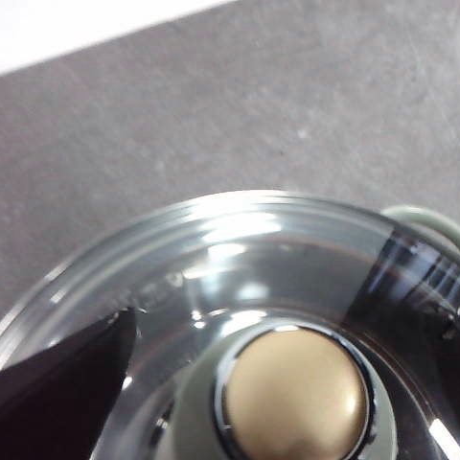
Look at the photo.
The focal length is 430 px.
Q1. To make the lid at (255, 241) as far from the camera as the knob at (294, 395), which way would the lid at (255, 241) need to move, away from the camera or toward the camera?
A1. toward the camera

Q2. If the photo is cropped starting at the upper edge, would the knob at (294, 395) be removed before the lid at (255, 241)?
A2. no

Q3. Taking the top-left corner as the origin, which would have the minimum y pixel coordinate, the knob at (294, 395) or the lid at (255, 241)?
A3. the lid

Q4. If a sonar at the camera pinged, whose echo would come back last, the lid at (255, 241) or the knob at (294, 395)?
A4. the lid

